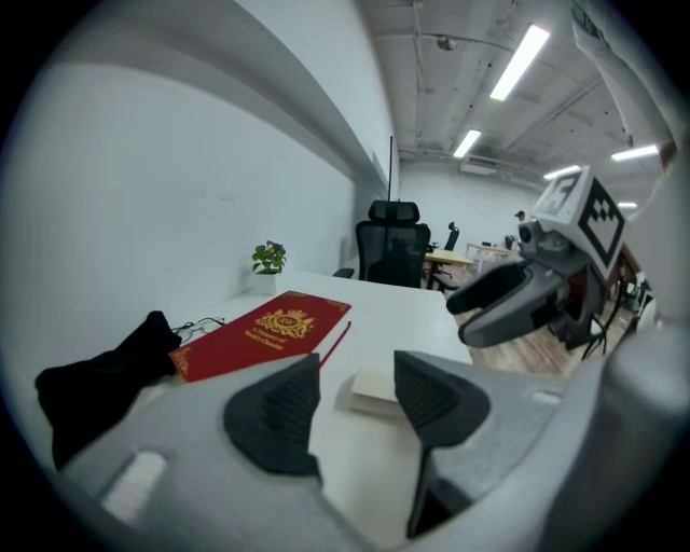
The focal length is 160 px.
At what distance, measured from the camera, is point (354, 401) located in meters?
0.16

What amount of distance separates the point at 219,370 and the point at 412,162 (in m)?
4.86

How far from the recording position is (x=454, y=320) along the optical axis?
1.156 feet

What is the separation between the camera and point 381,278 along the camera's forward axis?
42.27 inches

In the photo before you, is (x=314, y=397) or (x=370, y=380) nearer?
(x=314, y=397)

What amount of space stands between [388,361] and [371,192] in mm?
1836

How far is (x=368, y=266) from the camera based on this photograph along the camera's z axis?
1072 mm

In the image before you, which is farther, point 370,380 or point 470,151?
point 470,151

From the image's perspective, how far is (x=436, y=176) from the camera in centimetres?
343.0

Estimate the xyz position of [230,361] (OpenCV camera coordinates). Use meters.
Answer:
(-0.147, 0.106, 0.160)

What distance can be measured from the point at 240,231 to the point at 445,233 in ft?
14.02

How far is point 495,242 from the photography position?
128.18 inches

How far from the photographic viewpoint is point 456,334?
0.986ft

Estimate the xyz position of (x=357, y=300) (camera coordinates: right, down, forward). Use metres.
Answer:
(0.022, 0.069, 0.456)

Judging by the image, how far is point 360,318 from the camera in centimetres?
36.6

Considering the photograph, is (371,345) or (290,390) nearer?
(290,390)

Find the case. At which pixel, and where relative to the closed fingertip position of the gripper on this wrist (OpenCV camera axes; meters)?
[377, 391], offset (0.025, 0.081, 0.054)

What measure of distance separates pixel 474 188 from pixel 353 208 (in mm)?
4018
